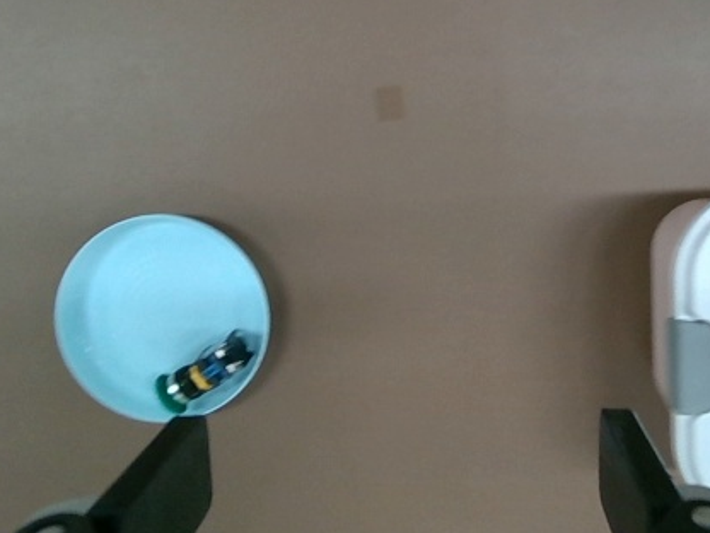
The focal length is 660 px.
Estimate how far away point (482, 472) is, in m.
0.61
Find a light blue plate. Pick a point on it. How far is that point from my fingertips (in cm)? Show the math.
Where the fingertips would meet: pixel (409, 424), depth ~ 16.4 cm
Light blue plate: pixel (159, 287), depth ~ 59.0 cm
Forward = object depth - fingertip depth = 59.0 - 16.4 = 42.6 cm
Right of the fingertips ~ -25.0 cm
Down from the fingertips ~ 3.9 cm
Total distance = sqrt(forward**2 + right**2 + down**2) = sqrt(42.6**2 + (-25.0)**2 + 3.9**2) = 49.5 cm
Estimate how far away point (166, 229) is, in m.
0.58
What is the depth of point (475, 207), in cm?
58.9
